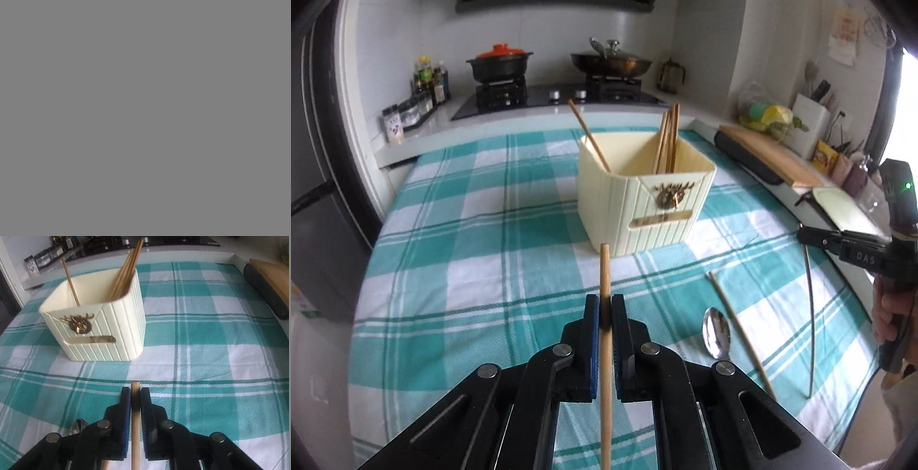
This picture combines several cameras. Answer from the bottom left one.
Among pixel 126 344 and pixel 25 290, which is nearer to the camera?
pixel 126 344

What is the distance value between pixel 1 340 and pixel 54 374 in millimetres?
352

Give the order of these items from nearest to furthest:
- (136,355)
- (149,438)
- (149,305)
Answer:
(149,438) → (136,355) → (149,305)

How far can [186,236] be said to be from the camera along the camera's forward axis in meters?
0.638

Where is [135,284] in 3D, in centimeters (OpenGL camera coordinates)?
(-1.3, 10.8, -24.7)

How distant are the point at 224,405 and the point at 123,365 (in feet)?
0.600

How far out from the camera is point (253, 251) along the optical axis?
1.681ft

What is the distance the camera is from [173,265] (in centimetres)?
54.0

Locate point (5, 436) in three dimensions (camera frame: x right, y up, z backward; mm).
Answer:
(-270, -170, -206)

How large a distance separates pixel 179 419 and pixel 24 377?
33.2 centimetres

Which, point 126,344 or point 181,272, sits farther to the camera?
point 181,272

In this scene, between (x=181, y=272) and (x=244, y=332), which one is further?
(x=181, y=272)

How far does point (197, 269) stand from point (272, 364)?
0.415m

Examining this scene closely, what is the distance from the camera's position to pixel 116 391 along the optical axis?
10.27 inches

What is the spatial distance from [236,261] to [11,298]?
1.094 meters

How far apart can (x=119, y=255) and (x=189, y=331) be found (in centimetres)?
45.2

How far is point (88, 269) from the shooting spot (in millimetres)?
603

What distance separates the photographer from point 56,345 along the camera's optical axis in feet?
1.156

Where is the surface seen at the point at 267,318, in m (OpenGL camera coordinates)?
(0.307, 0.083, -0.319)

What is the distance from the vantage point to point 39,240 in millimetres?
703

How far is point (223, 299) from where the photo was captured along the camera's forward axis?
1.251 feet

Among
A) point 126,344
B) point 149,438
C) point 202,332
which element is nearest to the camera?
point 149,438

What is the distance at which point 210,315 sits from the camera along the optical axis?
0.346 metres
